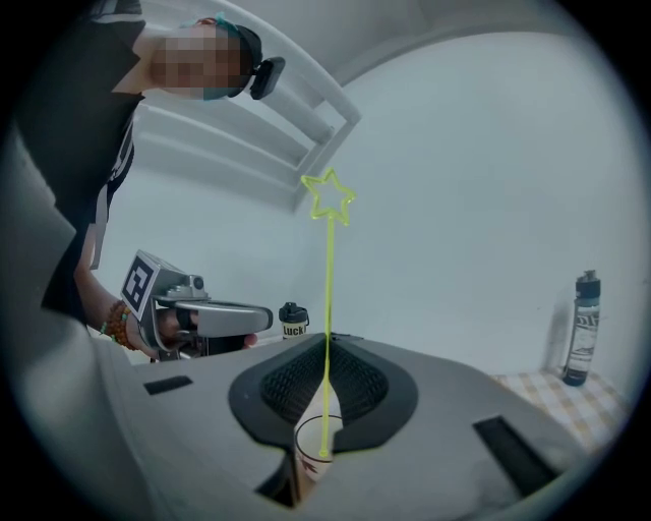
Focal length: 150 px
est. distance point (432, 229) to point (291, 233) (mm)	738
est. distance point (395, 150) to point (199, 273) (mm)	961
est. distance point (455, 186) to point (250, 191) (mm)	914
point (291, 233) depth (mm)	913
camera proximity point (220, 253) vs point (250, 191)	point (220, 253)
